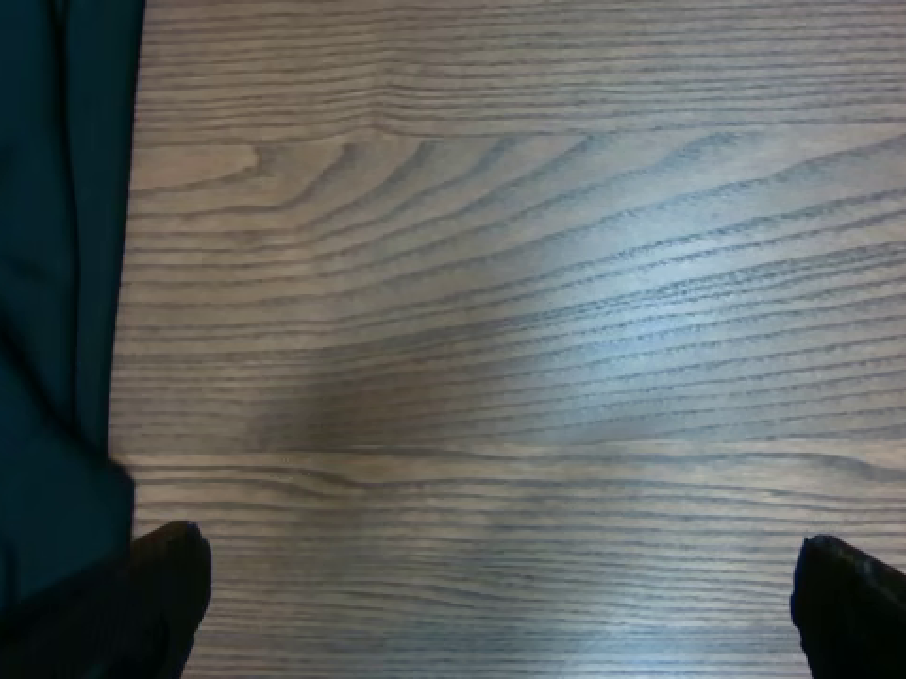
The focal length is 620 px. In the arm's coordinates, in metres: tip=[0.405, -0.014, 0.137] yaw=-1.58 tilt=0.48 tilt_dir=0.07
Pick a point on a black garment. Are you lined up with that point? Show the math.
Black garment: pixel (16, 65)
Spot straight below the gripper: (517, 437)
Error right in the image ~ -0.193 m
Error up in the image ~ 0.139 m
Image right, in the arm's axes = (cos(yaw), sin(yaw)) = (cos(-1.58), sin(-1.58)) = (-0.009, -1.000)
Image up, in the arm's axes = (-sin(yaw), cos(yaw)) = (1.000, -0.009)
Move = error right * image right + error up * image up = -0.193 * (-0.009, -1.000) + 0.139 * (1.000, -0.009) = (0.141, 0.192) m
New position = tip + move = (0.405, -0.014) + (0.141, 0.192) = (0.546, 0.178) m
Distance to move = sqrt(0.141**2 + 0.192**2) = 0.238 m
Lined up (within 0.02 m)? 0.238 >= 0.02, so no
